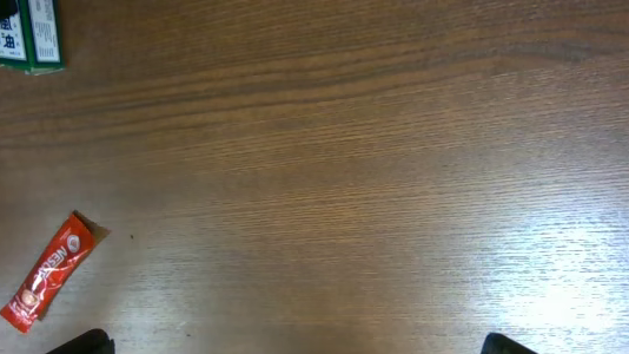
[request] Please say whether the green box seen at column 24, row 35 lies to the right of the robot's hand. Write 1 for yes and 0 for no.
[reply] 0
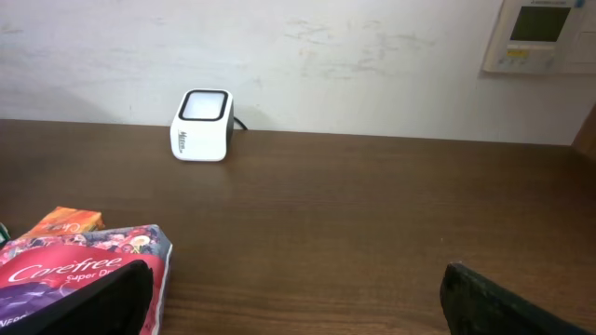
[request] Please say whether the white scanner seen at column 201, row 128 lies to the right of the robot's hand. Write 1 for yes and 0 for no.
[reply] 0
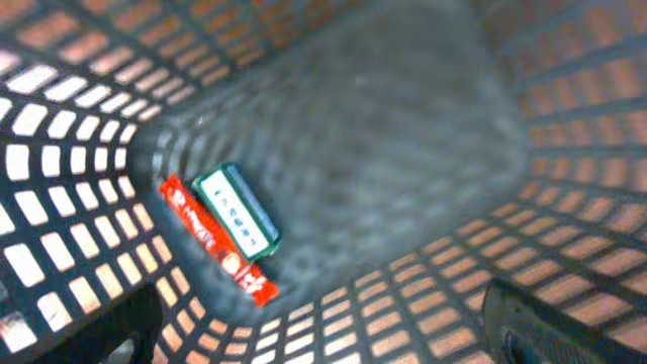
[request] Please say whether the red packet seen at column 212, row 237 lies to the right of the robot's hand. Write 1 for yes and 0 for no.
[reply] 0
